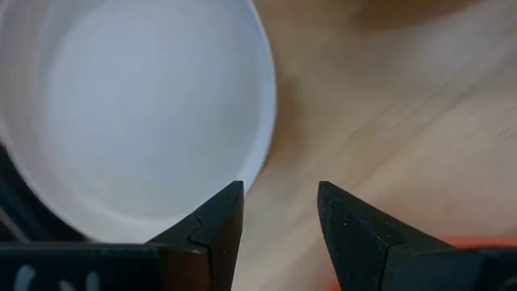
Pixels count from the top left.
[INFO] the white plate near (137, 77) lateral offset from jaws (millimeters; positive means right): -89
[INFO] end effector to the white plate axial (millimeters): 76
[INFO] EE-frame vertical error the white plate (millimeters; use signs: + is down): -41
